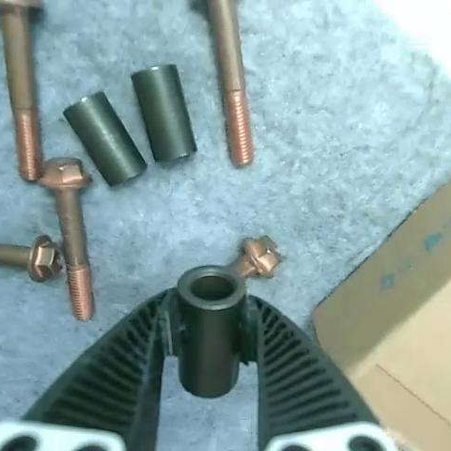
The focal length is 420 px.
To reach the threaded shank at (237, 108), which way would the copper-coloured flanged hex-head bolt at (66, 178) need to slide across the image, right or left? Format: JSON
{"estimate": "right"}

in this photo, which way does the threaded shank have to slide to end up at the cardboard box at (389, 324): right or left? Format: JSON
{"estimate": "right"}

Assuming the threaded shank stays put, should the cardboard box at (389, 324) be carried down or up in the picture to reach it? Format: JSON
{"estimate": "up"}

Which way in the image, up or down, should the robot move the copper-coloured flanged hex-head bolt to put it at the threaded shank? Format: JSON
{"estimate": "up"}

